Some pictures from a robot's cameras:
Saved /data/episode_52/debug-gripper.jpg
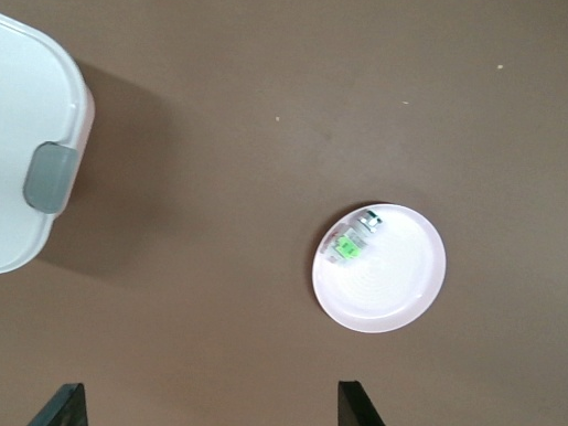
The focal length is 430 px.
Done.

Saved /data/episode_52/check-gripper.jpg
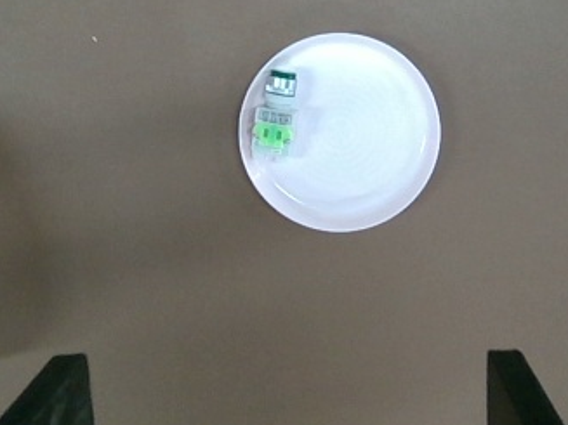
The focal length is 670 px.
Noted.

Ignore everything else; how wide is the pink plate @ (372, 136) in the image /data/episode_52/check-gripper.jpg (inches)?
7.4
